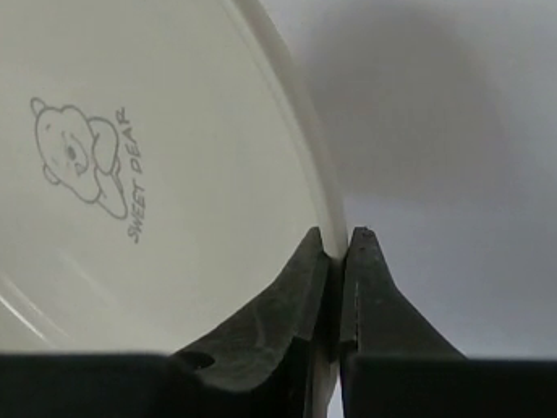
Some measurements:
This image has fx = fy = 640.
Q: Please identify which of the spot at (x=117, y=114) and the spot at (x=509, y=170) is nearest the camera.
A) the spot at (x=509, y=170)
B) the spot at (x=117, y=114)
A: B) the spot at (x=117, y=114)
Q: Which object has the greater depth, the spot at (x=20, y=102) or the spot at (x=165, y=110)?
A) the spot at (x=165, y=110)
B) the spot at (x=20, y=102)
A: B) the spot at (x=20, y=102)
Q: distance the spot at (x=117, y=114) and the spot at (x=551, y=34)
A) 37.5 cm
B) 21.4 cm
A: B) 21.4 cm
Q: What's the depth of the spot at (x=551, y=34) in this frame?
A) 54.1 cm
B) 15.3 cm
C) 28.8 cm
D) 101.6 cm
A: C) 28.8 cm
